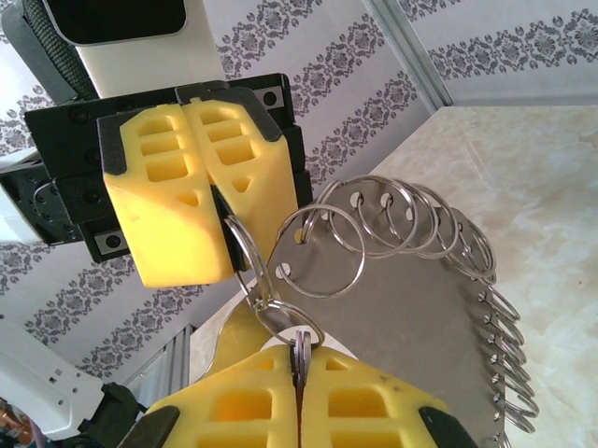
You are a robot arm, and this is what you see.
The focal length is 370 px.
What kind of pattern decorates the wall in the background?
The wall bears bands of dark, ornate floral motifs on a pale background.
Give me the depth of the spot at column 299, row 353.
I'd estimate 3.3 inches.
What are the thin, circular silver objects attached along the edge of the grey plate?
Metal rings
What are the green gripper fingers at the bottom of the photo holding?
The fingers are yellow, not green; they hold a metal item.
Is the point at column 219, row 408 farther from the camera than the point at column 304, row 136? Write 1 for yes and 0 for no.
0
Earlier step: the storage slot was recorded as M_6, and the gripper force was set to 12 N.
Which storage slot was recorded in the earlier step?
The recorded storage slot was M_6.
